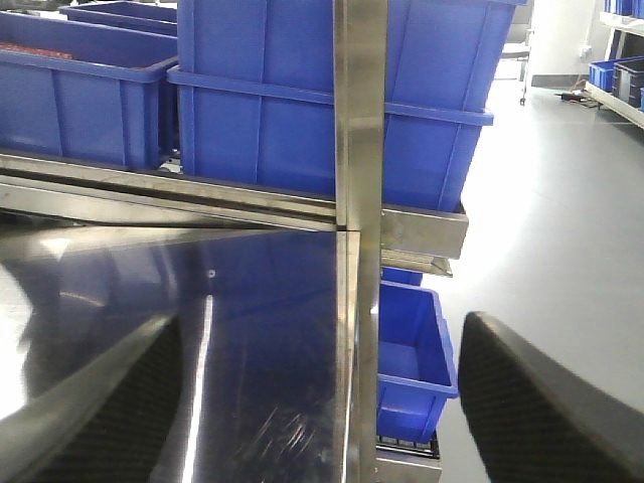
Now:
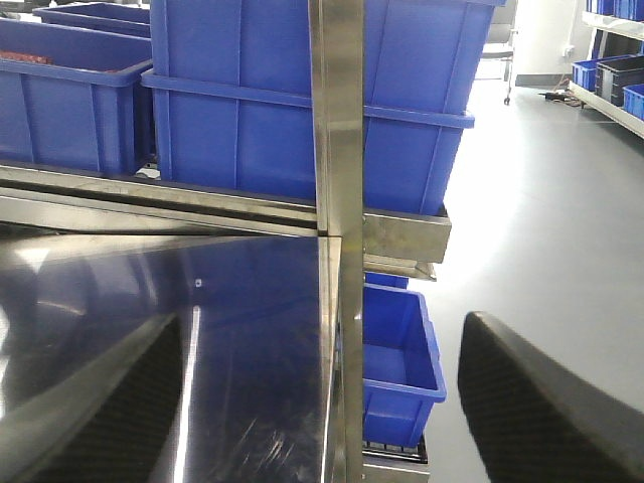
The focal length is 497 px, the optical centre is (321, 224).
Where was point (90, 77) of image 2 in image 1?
[118, 74]
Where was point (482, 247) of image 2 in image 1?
[496, 247]
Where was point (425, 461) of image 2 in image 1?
[437, 456]
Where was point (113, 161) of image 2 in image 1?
[138, 155]
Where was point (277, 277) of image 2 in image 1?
[297, 269]
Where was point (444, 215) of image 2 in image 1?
[461, 212]
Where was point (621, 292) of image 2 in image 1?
[636, 294]
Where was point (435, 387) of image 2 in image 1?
[448, 384]
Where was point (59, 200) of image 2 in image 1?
[85, 193]
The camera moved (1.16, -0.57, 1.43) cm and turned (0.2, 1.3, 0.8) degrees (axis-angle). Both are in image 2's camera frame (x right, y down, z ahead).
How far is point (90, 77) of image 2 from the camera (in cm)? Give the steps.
Match in image 1: (118, 74)
Lens distortion: small
Without the rotation = (118, 74) rotated by (-0.2, -1.3, -0.8) degrees = (103, 77)
Disparity in x = 103 - 90 = 13 px
Pixels from centre = 103 - 321 = -218 px
Depth = (focal length * move right - pixels from centre * move ahead) / disparity = (497 * 1.16 - (-218) * 1.43) / 13 = (576.52 - (-311.74)) / 13 = 888.26 / 13 = 68.3 cm
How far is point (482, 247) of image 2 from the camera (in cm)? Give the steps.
Match in image 1: (496, 247)
Lens distortion: small
Without the rotation = (496, 247) rotated by (-0.2, -1.3, -0.8) degrees = (484, 246)
Disparity in x = 484 - 482 = 2 px, too small to triangulate
Depth by eye ~ 249.2 cm
